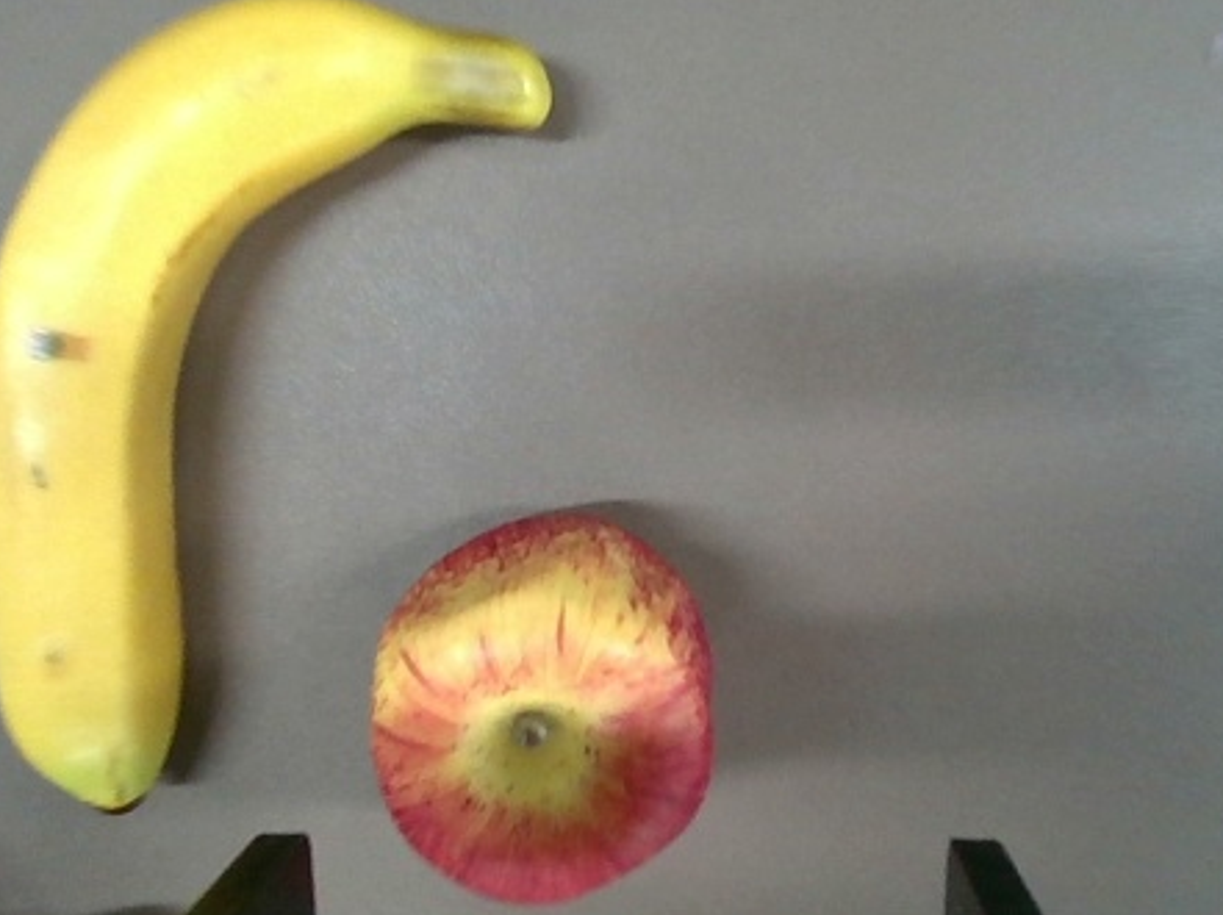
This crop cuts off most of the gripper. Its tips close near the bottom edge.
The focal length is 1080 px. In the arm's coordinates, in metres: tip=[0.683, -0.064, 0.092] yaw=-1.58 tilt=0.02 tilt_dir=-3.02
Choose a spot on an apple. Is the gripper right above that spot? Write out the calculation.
Apple: pixel (542, 666)
Spot straight below the gripper: (639, 815)
Gap right in the image: about -0.016 m
Gap up in the image: about 0.029 m
Image right, in the arm's axes = (cos(yaw), sin(yaw)) = (cos(-1.58), sin(-1.58)) = (-0.009, -1.000)
Image up, in the arm's axes = (-sin(yaw), cos(yaw)) = (1.000, -0.009)
Move = gap right * image right + gap up * image up = -0.016 * (-0.009, -1.000) + 0.029 * (1.000, -0.009) = (0.029, 0.016) m
Target = tip + move = (0.683, -0.064) + (0.029, 0.016) = (0.712, -0.048) m
Length of the move = sqrt(0.029^2 + 0.016^2) = 0.033 m
Lined up (within 0.02 m)? 0.033 >= 0.02, so no
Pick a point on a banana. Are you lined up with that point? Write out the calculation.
Banana: pixel (264, 90)
Spot straight below the gripper: (639, 815)
Gap right in the image: about -0.070 m
Gap up in the image: about 0.135 m
Image right, in the arm's axes = (cos(yaw), sin(yaw)) = (cos(-1.58), sin(-1.58)) = (-0.009, -1.000)
Image up, in the arm's axes = (-sin(yaw), cos(yaw)) = (1.000, -0.009)
Move = gap right * image right + gap up * image up = -0.070 * (-0.009, -1.000) + 0.135 * (1.000, -0.009) = (0.136, 0.069) m
Target = tip + move = (0.683, -0.064) + (0.136, 0.069) = (0.819, 0.005) m
Length of the move = sqrt(0.136^2 + 0.069^2) = 0.153 m
Lined up (within 0.02 m)? 0.153 >= 0.02, so no
